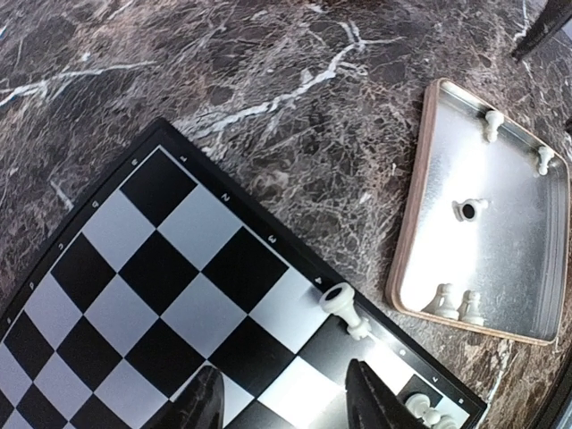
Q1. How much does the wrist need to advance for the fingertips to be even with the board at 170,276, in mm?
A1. Roughly 57 millimeters ahead of the tips.

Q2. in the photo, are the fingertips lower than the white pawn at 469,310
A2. Yes.

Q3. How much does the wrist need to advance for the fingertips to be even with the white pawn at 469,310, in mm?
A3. Roughly 65 millimeters ahead of the tips.

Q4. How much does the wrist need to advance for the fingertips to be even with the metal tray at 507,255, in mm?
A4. Roughly 95 millimeters ahead of the tips.

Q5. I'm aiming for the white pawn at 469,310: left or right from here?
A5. Right, no doubt.

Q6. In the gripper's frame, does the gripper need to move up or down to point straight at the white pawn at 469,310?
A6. You'd move down.

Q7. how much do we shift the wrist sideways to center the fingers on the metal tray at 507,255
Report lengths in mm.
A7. Looks like 168 millimeters right.

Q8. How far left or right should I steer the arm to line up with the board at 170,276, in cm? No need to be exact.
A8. That's 6 centimeters left.

